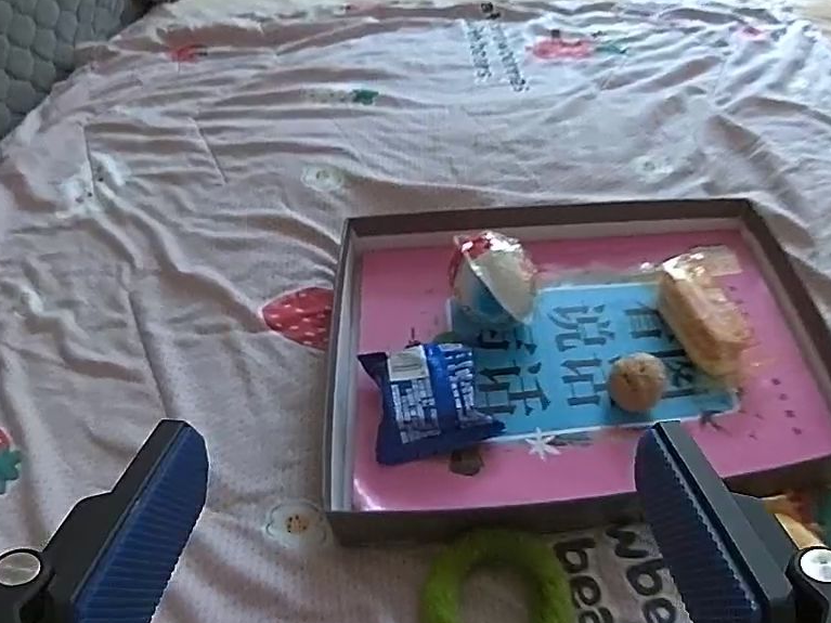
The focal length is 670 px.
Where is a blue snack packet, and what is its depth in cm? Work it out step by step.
Pixel: (423, 380)
Edge pixels: (422, 344), (442, 454)
Size in pixels = √((442 − 422)² + (454 − 344)²) = 112 px
True size ≈ 6.4 cm
Depth = focal length × true size / size in pixels = 670 × 6.4 / 112 = 38.3 cm
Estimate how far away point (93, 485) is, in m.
0.338
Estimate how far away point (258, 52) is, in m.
0.773
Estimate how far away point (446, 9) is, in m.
0.842
